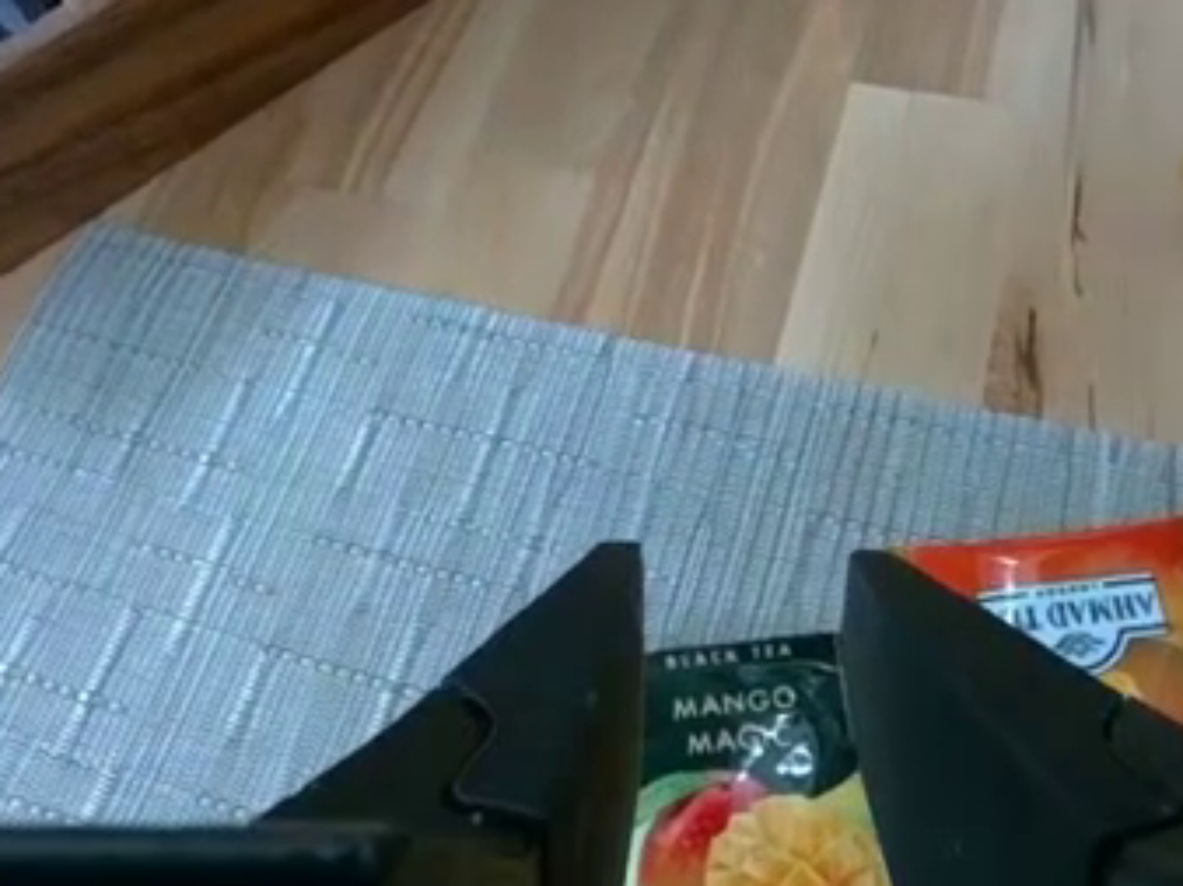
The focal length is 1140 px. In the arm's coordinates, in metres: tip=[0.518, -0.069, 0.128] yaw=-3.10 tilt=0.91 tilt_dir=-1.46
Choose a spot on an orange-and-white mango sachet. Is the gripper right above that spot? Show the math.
Orange-and-white mango sachet: at (743, 873)
Where the gripper would land: (777, 838)
Offset right in the image ≈ -0.006 m
Offset up in the image ≈ -0.006 m
Image right, in the arm's axes = (cos(yaw), sin(yaw)) = (cos(-3.10), sin(-3.10)) = (-0.999, -0.042)
Image up, in the arm's axes = (-sin(yaw), cos(yaw)) = (0.042, -0.999)
Move = offset right * image right + offset up * image up = -0.006 * (-0.999, -0.042) + (-0.006) * (0.042, -0.999) = (0.006, 0.006) m
Target = tip + move = (0.518, -0.069) + (0.006, 0.006) = (0.524, -0.063) m
Distance to move = sqrt(0.006^2 + 0.006^2) = 0.008 m
Lined up (within 0.02 m)? 0.008 < 0.02, so yes
